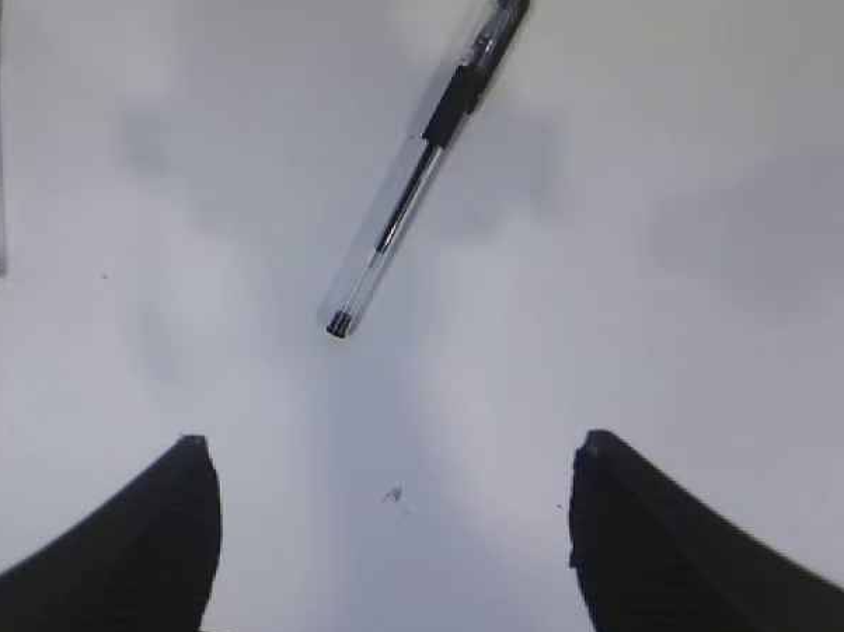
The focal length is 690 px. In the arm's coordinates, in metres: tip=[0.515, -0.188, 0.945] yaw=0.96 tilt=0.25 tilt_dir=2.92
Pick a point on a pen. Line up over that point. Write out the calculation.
Pen: at (474, 72)
Going straight down, the gripper lands at: (421, 298)
Offset right in the picture ≈ 0.019 m
Offset up in the picture ≈ 0.084 m
Picture right, in the arm's axes = (cos(yaw), sin(yaw)) = (cos(0.96), sin(0.96)) = (0.574, 0.819)
Picture up, in the arm's axes = (-sin(yaw), cos(yaw)) = (-0.819, 0.574)
Move = offset right × picture right + offset up × picture up = 0.019 × (0.574, 0.819) + 0.084 × (-0.819, 0.574) = (-0.058, 0.064) m
New position = tip + move = (0.515, -0.188) + (-0.058, 0.064) = (0.457, -0.124) m
Distance to move = √((-0.058)² + 0.064²) = 0.086 m
Lined up before the move (within 0.02 m)? 0.086 ≥ 0.02, so no
